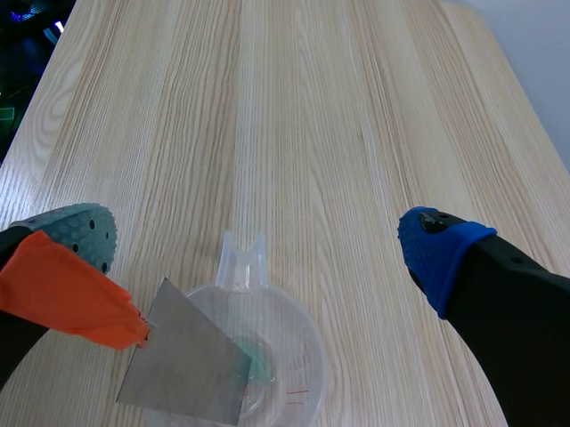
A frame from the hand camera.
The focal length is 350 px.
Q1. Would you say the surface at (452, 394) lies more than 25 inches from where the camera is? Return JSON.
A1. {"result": false}

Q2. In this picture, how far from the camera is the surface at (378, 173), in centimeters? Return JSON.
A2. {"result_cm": 37.7}

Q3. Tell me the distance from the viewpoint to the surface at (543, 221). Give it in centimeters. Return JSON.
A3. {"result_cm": 38.3}

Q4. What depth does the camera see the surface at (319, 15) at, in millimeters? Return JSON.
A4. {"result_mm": 503}

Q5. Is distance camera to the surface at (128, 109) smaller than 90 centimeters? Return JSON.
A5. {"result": true}

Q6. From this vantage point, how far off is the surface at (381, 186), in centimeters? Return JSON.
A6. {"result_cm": 36.9}

